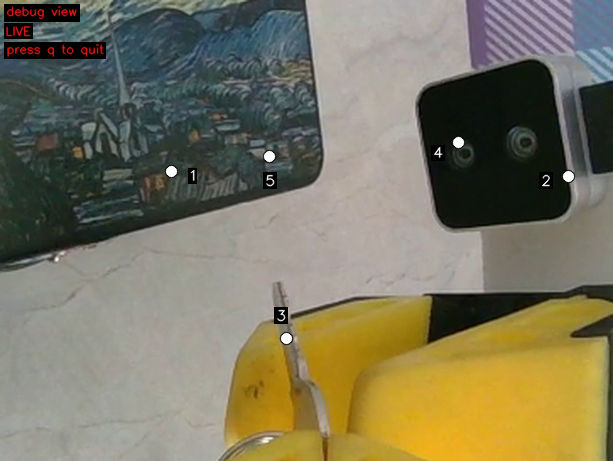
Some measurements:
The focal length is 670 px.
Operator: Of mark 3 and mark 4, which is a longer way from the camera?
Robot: Mark 4
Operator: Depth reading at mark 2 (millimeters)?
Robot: 162 millimeters
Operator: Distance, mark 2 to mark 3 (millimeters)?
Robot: 85 millimeters
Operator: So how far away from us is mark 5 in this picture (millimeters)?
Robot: 270 millimeters
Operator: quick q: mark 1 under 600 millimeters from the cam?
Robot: Yes
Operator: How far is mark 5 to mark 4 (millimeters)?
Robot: 106 millimeters
